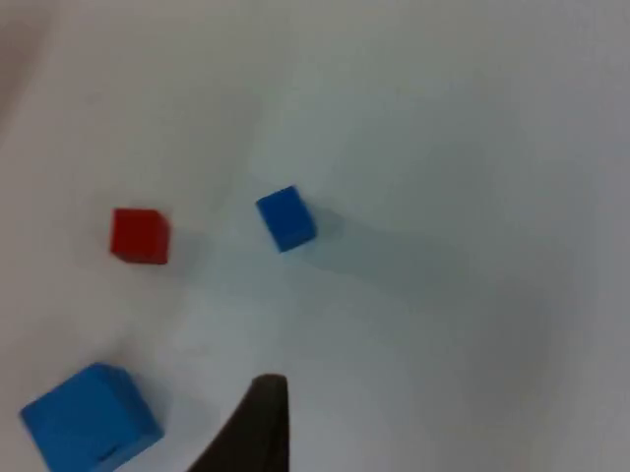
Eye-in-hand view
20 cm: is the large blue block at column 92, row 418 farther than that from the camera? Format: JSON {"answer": true}
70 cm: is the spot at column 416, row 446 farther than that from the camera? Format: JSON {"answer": false}
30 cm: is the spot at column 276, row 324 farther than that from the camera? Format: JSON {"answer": true}
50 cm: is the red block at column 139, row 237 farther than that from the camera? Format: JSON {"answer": false}
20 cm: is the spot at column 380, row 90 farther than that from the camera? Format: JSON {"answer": true}
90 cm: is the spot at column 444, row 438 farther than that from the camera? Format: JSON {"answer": false}
